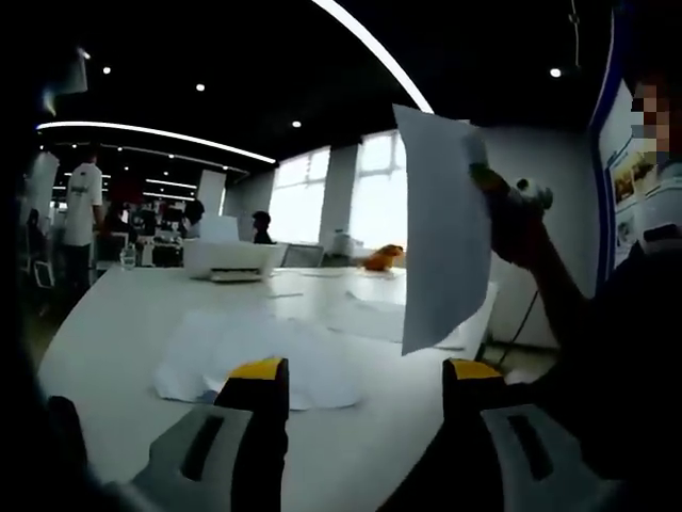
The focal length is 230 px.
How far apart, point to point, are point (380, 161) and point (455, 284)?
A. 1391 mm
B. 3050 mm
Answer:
B
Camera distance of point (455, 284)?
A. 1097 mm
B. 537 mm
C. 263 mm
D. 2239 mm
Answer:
C
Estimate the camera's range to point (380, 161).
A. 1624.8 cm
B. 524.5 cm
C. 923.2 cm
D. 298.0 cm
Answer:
D
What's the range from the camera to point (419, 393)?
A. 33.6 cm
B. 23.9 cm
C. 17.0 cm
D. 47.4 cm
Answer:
B
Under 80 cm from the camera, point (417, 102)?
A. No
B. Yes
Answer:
A
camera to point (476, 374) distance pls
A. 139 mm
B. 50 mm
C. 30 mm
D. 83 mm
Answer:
D
